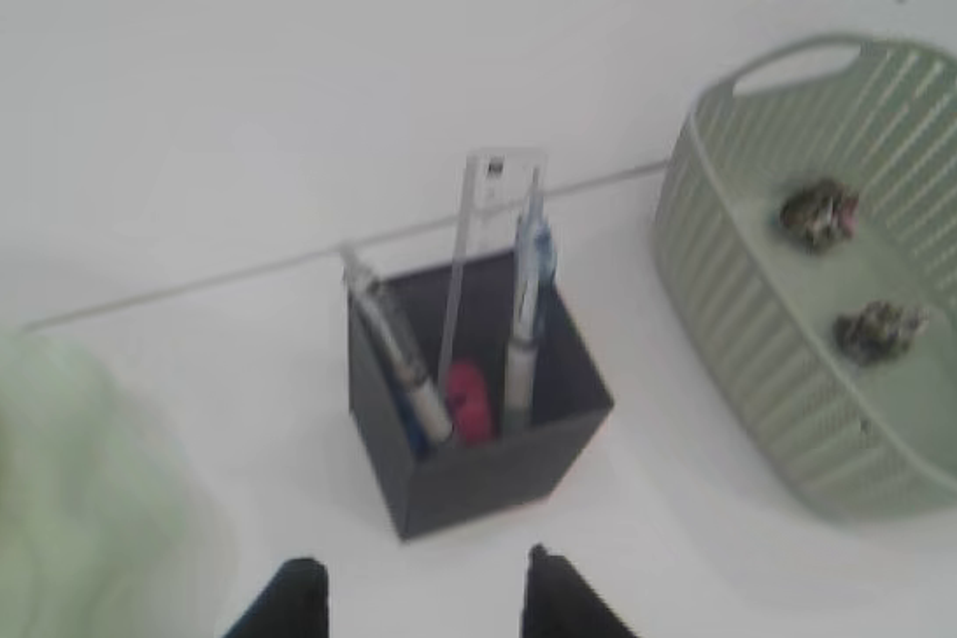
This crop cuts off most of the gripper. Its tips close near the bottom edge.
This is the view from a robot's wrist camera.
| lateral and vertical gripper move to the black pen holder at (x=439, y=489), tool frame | right by 0.6 centimeters and down by 7.1 centimeters |
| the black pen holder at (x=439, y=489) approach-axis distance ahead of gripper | 17.3 centimeters |
